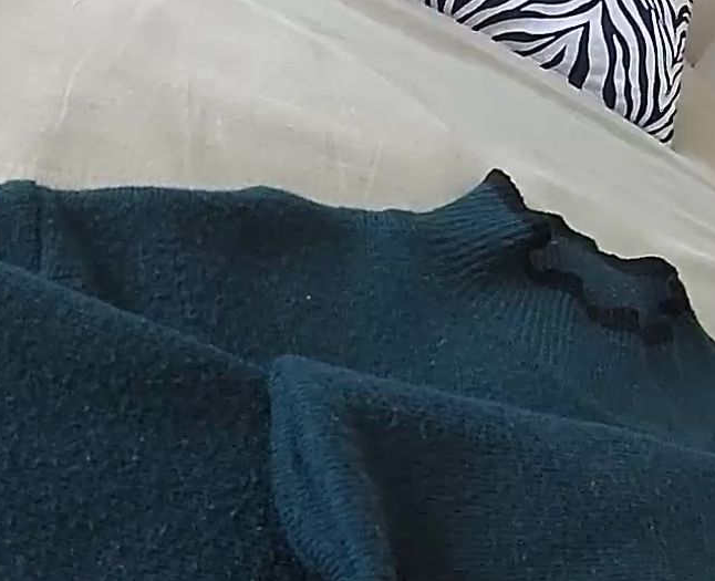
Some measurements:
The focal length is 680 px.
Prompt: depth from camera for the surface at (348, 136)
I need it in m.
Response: About 0.26 m

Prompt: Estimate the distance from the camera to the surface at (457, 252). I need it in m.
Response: About 0.22 m

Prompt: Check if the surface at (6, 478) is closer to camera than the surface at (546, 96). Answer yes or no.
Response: Yes

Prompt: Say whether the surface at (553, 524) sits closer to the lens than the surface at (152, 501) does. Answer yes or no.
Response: No

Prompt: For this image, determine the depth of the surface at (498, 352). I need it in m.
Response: About 0.20 m

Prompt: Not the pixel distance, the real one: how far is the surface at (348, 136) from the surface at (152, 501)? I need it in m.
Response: About 0.18 m

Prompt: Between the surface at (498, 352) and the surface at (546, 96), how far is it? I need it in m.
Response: About 0.35 m

